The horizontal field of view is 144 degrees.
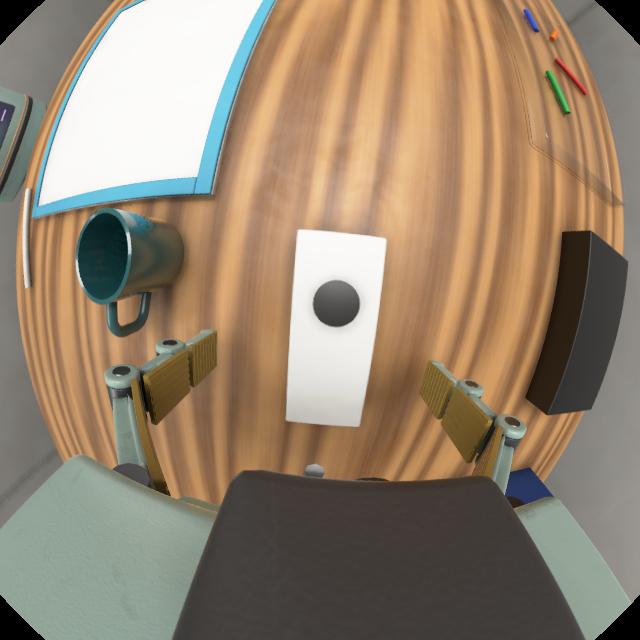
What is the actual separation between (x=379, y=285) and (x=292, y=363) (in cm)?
9.6

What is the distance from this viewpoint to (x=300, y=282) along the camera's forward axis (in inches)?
7.68

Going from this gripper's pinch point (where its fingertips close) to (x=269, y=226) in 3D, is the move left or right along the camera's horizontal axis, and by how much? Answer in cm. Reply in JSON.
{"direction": "left", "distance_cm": 4.7}

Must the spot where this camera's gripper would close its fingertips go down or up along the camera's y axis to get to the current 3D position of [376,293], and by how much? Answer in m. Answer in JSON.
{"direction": "up", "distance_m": 0.057}

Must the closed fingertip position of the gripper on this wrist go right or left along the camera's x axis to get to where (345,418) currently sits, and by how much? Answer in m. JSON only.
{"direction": "right", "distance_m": 0.022}

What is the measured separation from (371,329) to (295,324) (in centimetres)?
6.1

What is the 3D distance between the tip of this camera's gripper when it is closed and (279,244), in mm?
111

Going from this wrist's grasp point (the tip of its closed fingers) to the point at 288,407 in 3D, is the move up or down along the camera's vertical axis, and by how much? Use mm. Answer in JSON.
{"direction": "down", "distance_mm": 43}

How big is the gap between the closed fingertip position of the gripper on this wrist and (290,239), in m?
0.112

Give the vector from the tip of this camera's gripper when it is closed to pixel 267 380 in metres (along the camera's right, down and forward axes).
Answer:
(-0.054, 0.024, 0.045)

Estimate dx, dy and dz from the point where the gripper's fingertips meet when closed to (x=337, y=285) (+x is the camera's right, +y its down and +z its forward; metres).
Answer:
(0.012, -0.062, -0.014)

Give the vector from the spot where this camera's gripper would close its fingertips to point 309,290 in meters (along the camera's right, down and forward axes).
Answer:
(-0.010, -0.059, -0.006)

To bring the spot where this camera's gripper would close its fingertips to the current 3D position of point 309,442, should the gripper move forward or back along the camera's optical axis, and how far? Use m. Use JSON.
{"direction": "forward", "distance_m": 0.061}

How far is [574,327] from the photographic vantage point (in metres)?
0.180

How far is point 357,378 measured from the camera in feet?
0.694

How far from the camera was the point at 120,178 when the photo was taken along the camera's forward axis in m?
0.194

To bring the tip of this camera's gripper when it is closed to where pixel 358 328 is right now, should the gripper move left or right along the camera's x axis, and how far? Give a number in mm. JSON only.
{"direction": "right", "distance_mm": 29}

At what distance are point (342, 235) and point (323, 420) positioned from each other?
0.531 ft

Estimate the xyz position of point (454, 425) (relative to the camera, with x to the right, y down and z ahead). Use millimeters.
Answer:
(89, 70, 141)

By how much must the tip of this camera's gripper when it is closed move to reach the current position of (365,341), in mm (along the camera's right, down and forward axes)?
(36, -19, 2)
